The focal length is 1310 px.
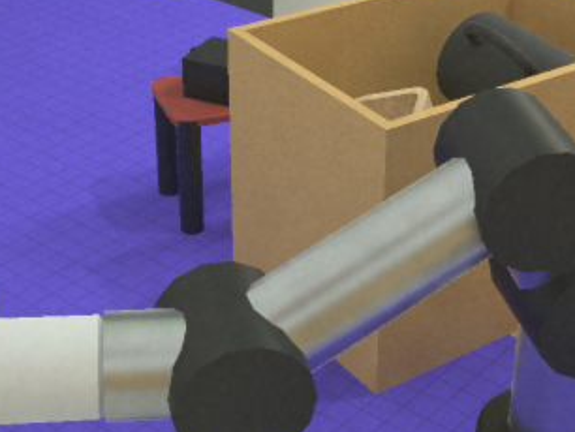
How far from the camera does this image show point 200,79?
1128 millimetres

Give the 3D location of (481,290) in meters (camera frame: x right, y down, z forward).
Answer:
(0.147, 0.057, 0.990)

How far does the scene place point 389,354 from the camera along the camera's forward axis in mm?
960

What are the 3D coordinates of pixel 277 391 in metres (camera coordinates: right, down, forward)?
(-0.005, 0.095, 0.716)

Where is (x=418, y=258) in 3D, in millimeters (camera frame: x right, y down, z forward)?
(73, 24, 735)

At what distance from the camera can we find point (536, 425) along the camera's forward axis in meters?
0.852

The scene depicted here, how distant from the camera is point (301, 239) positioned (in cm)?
99.9

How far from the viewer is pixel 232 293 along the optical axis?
0.741 m

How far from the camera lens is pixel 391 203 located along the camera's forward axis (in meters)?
0.752

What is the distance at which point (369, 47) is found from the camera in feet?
3.535

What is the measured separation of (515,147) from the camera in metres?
0.730

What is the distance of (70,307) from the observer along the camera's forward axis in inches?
42.20
